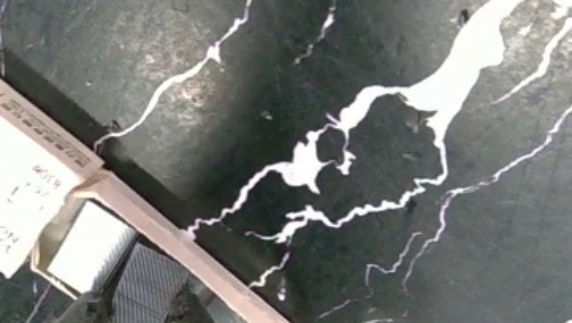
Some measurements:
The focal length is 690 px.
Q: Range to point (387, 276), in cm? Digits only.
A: 14.8
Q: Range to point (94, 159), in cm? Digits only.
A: 14.1
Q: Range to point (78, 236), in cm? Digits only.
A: 13.8
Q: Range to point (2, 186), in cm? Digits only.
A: 12.9
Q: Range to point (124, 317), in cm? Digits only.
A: 14.8
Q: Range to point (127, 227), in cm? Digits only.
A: 13.7
